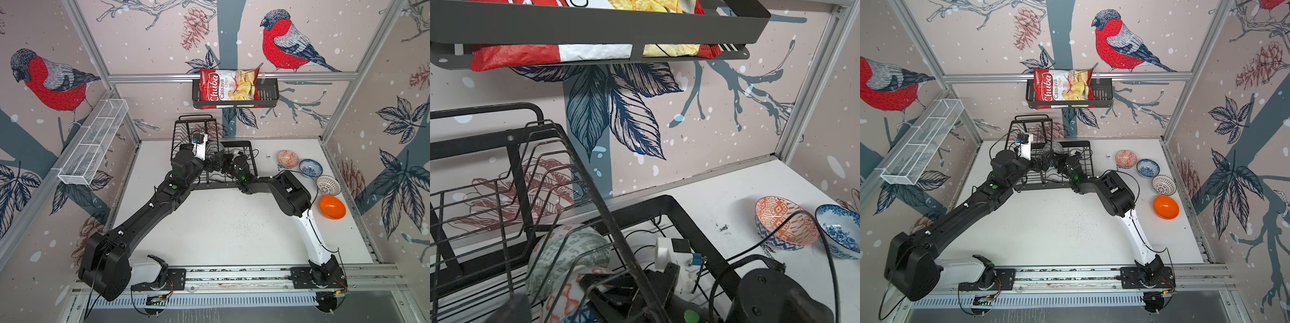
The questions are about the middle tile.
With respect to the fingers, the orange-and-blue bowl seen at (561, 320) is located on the left.
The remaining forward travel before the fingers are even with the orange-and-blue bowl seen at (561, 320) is 10.4 centimeters.
